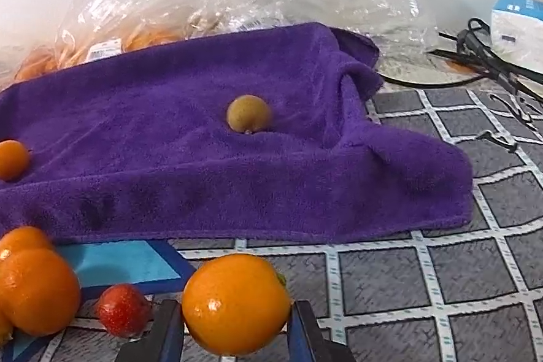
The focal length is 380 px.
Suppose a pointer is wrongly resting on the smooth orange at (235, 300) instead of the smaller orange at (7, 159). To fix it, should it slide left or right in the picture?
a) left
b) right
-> a) left
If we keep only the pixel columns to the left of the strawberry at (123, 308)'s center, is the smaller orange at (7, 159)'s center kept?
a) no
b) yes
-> b) yes
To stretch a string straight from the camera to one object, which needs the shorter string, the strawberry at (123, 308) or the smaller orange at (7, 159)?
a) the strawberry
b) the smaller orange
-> a) the strawberry
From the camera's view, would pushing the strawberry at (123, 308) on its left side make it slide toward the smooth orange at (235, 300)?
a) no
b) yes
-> b) yes
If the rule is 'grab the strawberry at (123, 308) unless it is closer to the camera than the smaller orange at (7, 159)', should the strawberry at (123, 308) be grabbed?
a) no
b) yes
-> a) no
